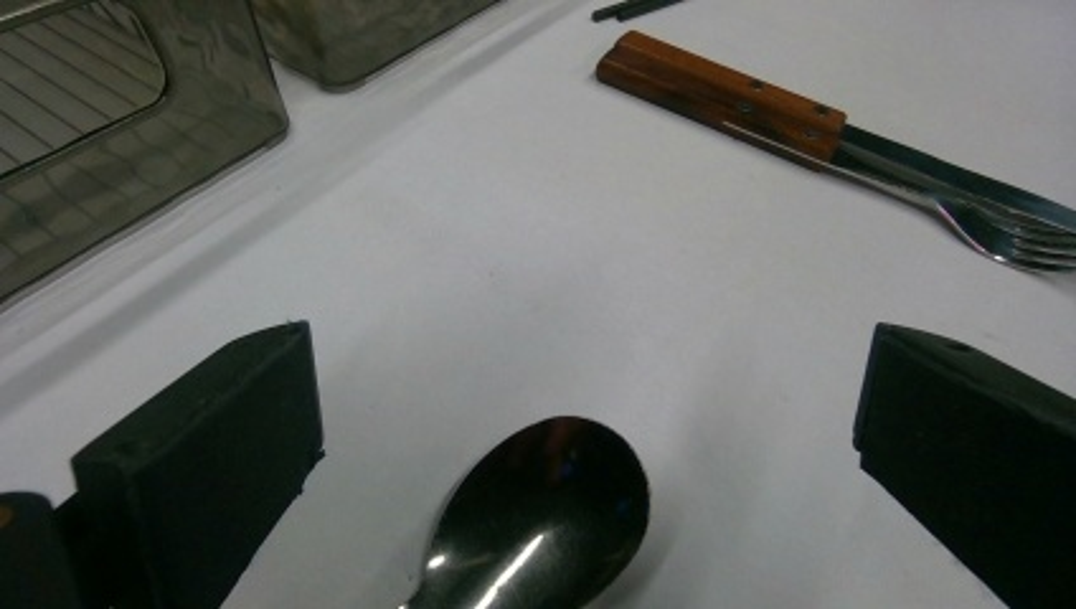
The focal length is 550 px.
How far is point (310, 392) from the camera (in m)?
0.08
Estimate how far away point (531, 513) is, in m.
0.11
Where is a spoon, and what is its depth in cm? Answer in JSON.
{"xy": [536, 541], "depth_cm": 10.9}
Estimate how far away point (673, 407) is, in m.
0.14
